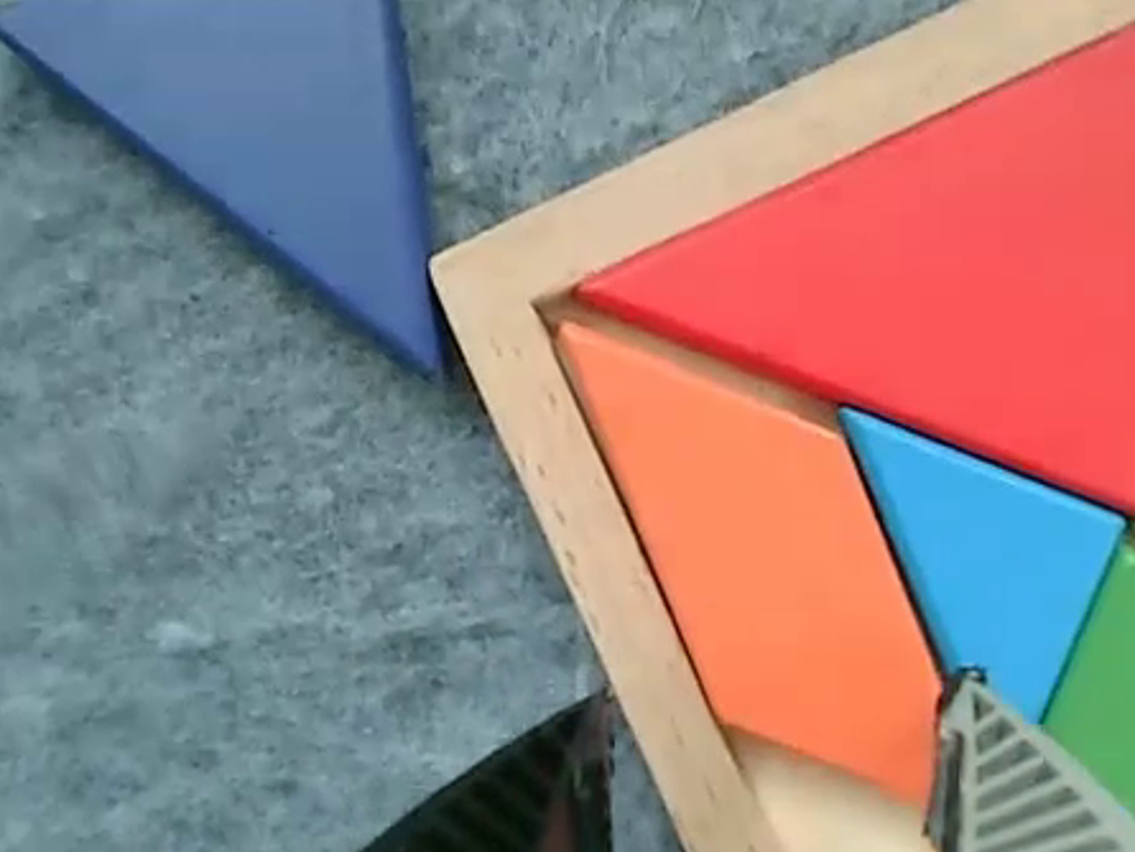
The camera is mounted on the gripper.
Wiping the photo from its left edge toward its right edge, which gets reached sooner, the red triangle seen at 1008,256 or the dark blue triangle seen at 269,116? Answer: the dark blue triangle
Is the orange parallelogram seen at 756,562 farther from the right or left edge of the photo? Answer: left
Would a line sliding down from the top of the photo reach the orange parallelogram seen at 756,562 before the red triangle seen at 1008,256? Answer: no
Does nudging the red triangle seen at 1008,256 toward the left edge of the picture mean closing in on the dark blue triangle seen at 269,116 sideways? Answer: yes
